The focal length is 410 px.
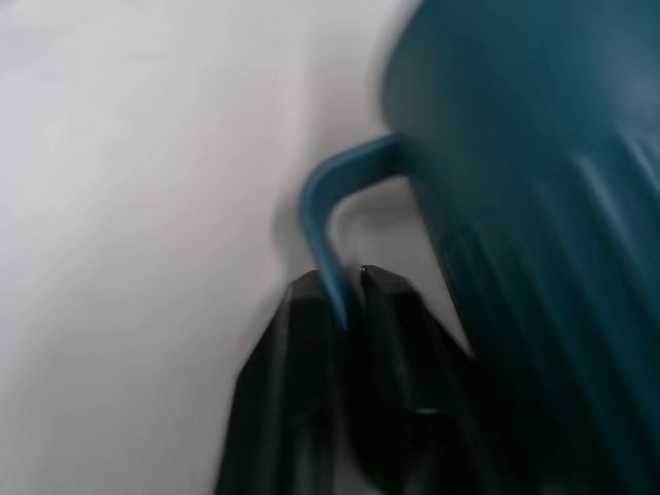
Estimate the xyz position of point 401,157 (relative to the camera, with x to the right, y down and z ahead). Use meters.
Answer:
(0.018, -0.020, 0.091)

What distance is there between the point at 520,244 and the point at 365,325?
3.0 cm

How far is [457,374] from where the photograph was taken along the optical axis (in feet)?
0.204

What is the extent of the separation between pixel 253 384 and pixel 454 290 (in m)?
0.041

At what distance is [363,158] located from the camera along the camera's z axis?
0.090 metres

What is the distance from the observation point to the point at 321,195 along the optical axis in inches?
3.57

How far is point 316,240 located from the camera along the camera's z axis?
0.085 m

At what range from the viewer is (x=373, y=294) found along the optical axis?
0.076m

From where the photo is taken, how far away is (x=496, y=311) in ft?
0.221

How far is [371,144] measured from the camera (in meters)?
0.090

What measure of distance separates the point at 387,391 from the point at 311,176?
0.156 ft

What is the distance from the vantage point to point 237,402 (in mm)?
63

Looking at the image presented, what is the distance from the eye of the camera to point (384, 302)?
0.237 feet

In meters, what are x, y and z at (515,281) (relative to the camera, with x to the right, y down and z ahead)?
(0.030, 0.006, 0.063)

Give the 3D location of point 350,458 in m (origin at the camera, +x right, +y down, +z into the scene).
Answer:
(0.005, 0.035, 0.066)
